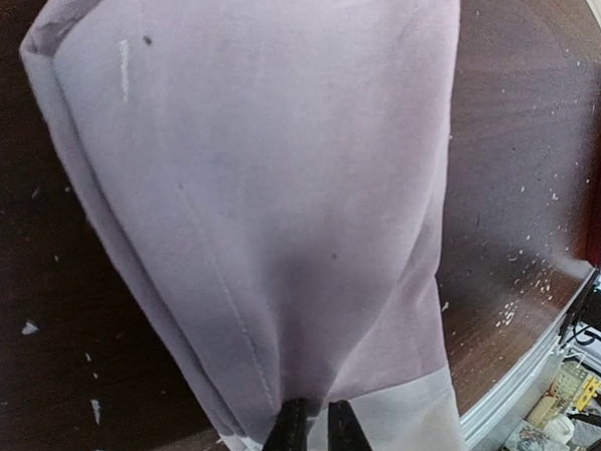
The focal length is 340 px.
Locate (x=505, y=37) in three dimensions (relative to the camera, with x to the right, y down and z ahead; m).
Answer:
(0.079, -0.075, 0.102)

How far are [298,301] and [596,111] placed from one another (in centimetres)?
29.0

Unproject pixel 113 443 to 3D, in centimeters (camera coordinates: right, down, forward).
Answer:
(-5.4, 6.1, 7.2)

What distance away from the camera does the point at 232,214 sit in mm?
70

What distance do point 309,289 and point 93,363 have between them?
0.057 m

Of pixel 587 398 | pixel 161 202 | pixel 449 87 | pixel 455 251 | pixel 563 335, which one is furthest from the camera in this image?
pixel 587 398

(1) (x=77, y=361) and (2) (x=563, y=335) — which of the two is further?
(2) (x=563, y=335)

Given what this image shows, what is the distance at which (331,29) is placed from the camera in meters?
0.067

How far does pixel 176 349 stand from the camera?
73 mm

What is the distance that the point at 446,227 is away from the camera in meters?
0.116

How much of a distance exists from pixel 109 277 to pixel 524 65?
167 millimetres

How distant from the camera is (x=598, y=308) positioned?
37.6 cm

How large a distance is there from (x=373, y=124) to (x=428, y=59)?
0.026 metres

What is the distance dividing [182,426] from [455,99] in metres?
0.131

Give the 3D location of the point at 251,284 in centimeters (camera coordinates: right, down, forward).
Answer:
(-1.1, 1.3, 7.6)

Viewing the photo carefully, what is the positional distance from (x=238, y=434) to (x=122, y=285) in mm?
63

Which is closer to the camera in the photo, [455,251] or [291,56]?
[291,56]

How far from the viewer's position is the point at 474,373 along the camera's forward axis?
201 millimetres

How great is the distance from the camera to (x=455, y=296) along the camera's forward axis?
13.8 centimetres

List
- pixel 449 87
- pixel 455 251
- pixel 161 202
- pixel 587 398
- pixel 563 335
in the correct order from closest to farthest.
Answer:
pixel 161 202 < pixel 449 87 < pixel 455 251 < pixel 563 335 < pixel 587 398

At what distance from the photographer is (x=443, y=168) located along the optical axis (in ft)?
0.336

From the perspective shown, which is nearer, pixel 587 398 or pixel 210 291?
pixel 210 291

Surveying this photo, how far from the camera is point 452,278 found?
130 millimetres
